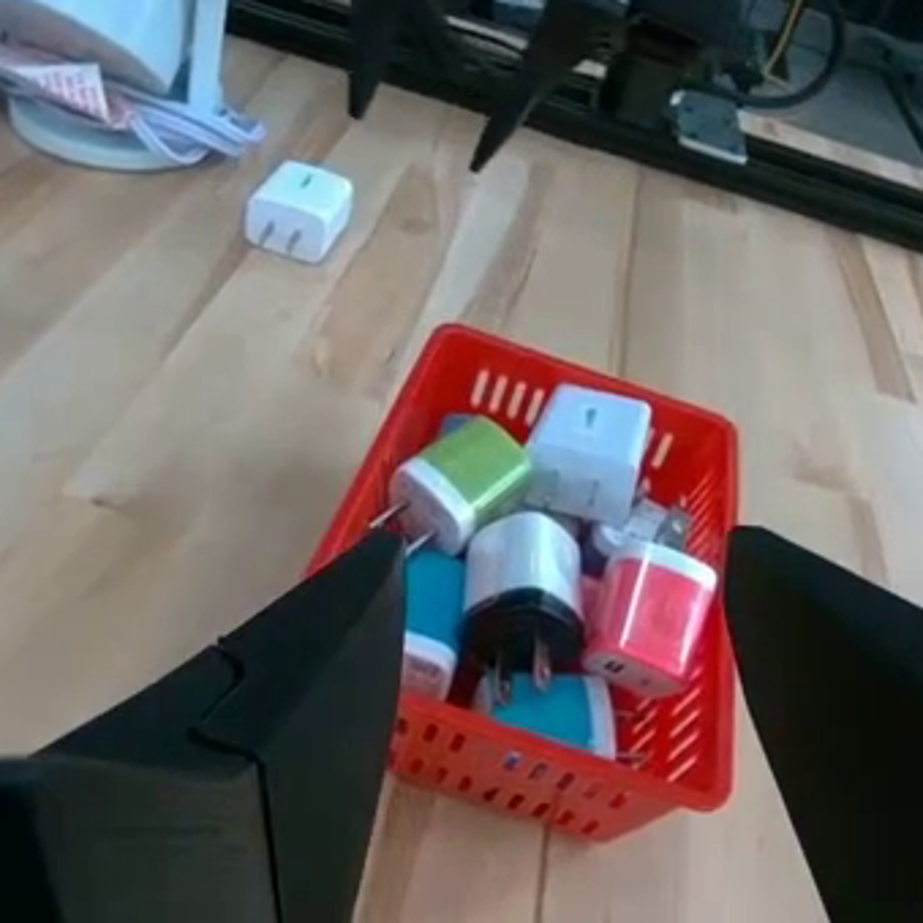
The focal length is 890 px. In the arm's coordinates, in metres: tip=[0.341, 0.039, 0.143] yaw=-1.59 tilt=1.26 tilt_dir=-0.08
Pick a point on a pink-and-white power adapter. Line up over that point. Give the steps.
Pink-and-white power adapter: at (649, 608)
Spot straight below the gripper: below the picture
Gap right in the picture ≈ 0.051 m
Gap up in the picture ≈ 0.085 m
Picture right, in the arm's axes = (cos(yaw), sin(yaw)) = (cos(-1.59), sin(-1.59)) = (-0.019, -1.000)
Picture up, in the arm's axes = (-sin(yaw), cos(yaw)) = (1.000, -0.019)
Move = gap right × picture right + gap up × picture up = 0.051 × (-0.019, -1.000) + 0.085 × (1.000, -0.019) = (0.084, -0.053) m
Goal = tip + move = (0.341, 0.039) + (0.084, -0.053) = (0.425, -0.014) m
Length of the move = √(0.084² + (-0.053)²) = 0.099 m
Lined up already (within 0.02 m)? 0.099 ≥ 0.02, so no
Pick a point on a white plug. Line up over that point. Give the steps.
White plug: at (303, 200)
Spot straight below the gripper: below the picture
Gap right in the picture ≈ -0.084 m
Gap up in the picture ≈ 0.318 m
Picture right, in the arm's axes = (cos(yaw), sin(yaw)) = (cos(-1.59), sin(-1.59)) = (-0.019, -1.000)
Picture up, in the arm's axes = (-sin(yaw), cos(yaw)) = (1.000, -0.019)
Move = gap right × picture right + gap up × picture up = -0.084 × (-0.019, -1.000) + 0.318 × (1.000, -0.019) = (0.320, 0.078) m
Goal = tip + move = (0.341, 0.039) + (0.320, 0.078) = (0.661, 0.117) m
Length of the move = √(0.320² + 0.078²) = 0.329 m
Lined up already (within 0.02 m)? 0.329 ≥ 0.02, so no
